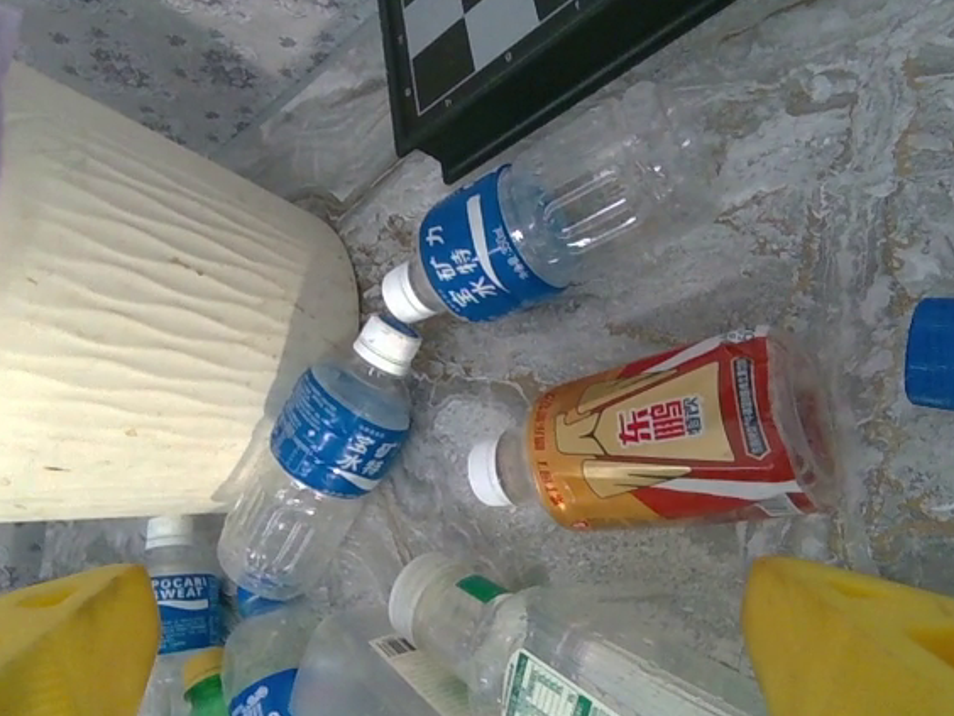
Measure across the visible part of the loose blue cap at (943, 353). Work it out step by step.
Actual span ≈ 3.1 cm
Endpoints: (943, 298), (943, 408)
Span in the image = 408 - 298 = 110 px
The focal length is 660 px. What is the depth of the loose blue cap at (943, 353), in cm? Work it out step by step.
Distance from the camera = focal length · actual span / span in the image = 660 · 3.1 / 110 = 18.6 cm
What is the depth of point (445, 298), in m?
0.300
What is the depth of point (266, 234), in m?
0.383
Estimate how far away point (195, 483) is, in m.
0.364
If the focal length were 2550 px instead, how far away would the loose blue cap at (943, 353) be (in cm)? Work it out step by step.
Distance from the camera = focal length · actual span / span in the image = 2550 · 3.1 / 110 = 71.9 cm
